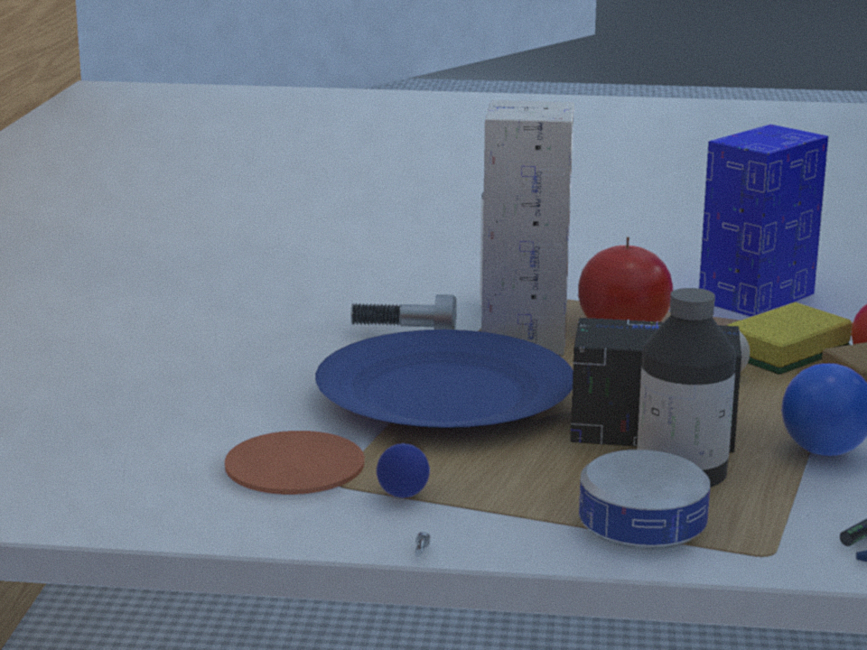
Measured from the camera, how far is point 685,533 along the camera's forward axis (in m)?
1.050

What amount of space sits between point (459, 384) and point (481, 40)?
4888 mm

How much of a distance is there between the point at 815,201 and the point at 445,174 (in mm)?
557

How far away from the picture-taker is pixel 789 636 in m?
2.252

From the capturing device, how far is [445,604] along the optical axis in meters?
1.036

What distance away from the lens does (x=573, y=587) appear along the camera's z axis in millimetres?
1021

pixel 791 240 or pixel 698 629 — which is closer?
pixel 791 240

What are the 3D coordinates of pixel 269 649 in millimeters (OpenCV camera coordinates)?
(-222, 440, 2212)

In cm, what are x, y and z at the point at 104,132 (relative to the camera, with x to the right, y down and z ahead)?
(-42.8, -25.1, 212.0)

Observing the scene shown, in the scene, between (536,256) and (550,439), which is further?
(536,256)

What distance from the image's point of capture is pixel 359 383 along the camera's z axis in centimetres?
129.2

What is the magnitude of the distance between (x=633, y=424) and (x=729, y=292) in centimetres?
32.7

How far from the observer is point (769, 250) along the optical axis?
4.773 feet

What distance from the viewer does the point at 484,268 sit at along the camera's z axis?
1.352 metres

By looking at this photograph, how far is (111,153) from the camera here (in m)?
2.018

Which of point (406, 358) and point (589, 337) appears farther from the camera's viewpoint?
point (406, 358)

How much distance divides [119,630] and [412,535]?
1290 mm
